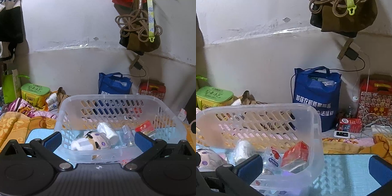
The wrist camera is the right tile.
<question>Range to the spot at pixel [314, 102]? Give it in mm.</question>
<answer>I'd estimate 851 mm.</answer>
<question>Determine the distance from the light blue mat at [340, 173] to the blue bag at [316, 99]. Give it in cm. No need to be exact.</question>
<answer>Close to 55 cm.</answer>
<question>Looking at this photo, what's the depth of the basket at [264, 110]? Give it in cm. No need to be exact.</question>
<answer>It's about 35 cm away.</answer>
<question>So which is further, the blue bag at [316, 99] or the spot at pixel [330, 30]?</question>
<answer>I think the blue bag at [316, 99].</answer>
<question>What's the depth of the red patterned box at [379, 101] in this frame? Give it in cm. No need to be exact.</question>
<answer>87 cm.</answer>
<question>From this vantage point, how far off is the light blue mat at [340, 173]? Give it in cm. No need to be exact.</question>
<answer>The depth is 31 cm.</answer>
